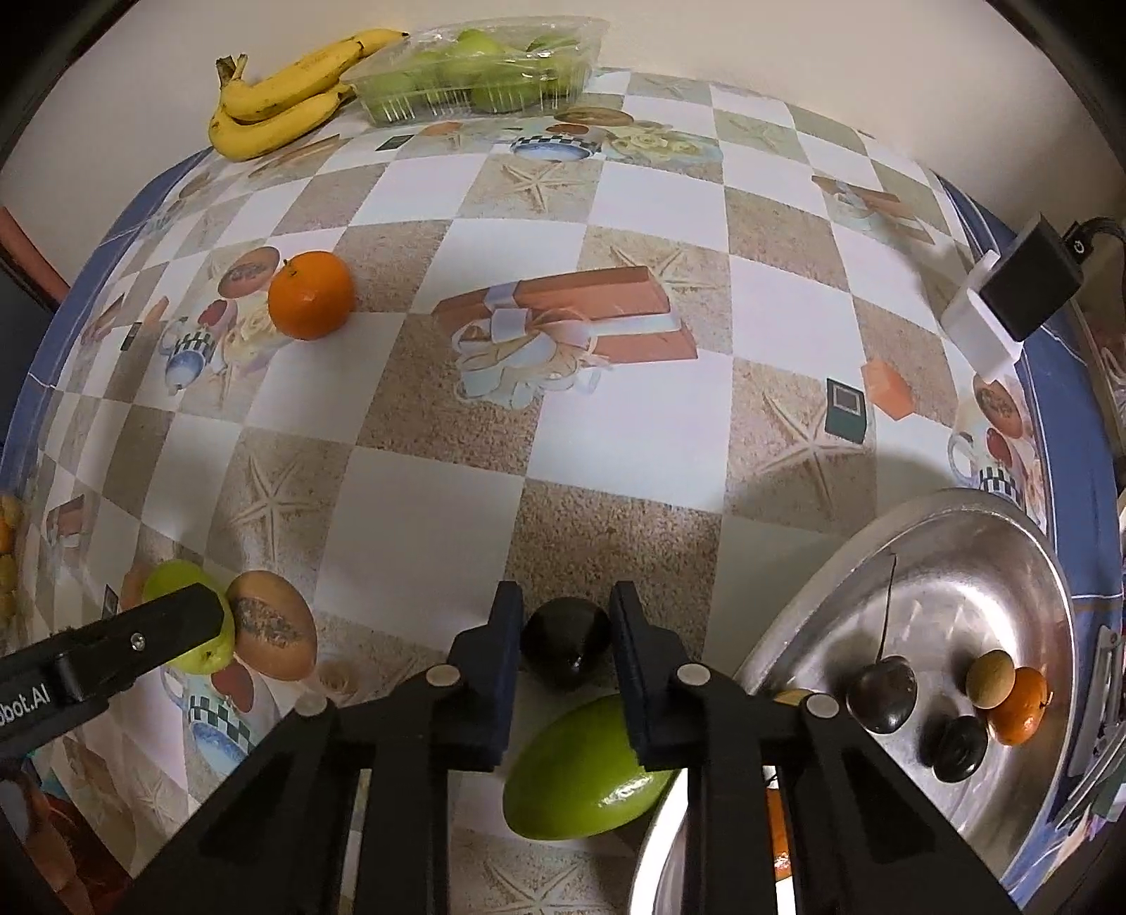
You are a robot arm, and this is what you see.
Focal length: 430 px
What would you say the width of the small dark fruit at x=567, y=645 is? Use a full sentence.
Measured across, the small dark fruit at x=567, y=645 comes to 23 mm.
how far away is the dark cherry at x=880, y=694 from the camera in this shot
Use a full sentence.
The picture puts the dark cherry at x=880, y=694 at a depth of 99 mm.
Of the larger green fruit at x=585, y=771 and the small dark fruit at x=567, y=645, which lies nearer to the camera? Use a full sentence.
Of the larger green fruit at x=585, y=771 and the small dark fruit at x=567, y=645, the camera is closer to the larger green fruit.
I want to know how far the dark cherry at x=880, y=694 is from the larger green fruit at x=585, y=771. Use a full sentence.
The dark cherry at x=880, y=694 and the larger green fruit at x=585, y=771 are 99 mm apart.
